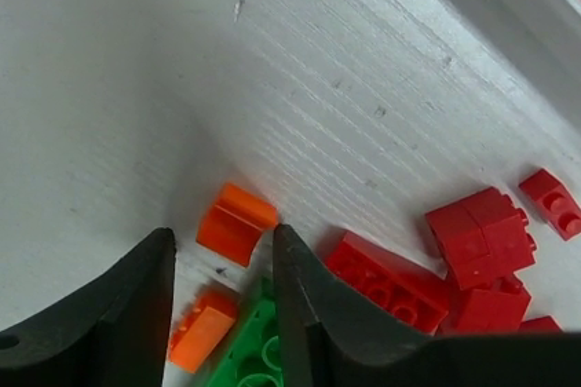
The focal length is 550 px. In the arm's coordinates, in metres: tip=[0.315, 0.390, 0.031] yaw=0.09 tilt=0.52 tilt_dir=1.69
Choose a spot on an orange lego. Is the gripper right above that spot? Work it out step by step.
Orange lego: pixel (237, 219)
Going straight down, the gripper lands at: (223, 238)
Gap right in the picture ≈ 0.004 m
Gap up in the picture ≈ 0.007 m
Picture right, in the arm's axes = (cos(yaw), sin(yaw)) = (cos(0.09), sin(0.09)) = (0.996, 0.090)
Picture up, in the arm's axes = (-sin(yaw), cos(yaw)) = (-0.090, 0.996)
Move = gap right * picture right + gap up * picture up = 0.004 * (0.996, 0.090) + 0.007 * (-0.090, 0.996) = (0.003, 0.007) m
Goal = tip + move = (0.315, 0.390) + (0.003, 0.007) = (0.318, 0.397) m
Length of the move = sqrt(0.003^2 + 0.007^2) = 0.008 m
Lined up (within 0.02 m)? 0.008 < 0.02, so yes
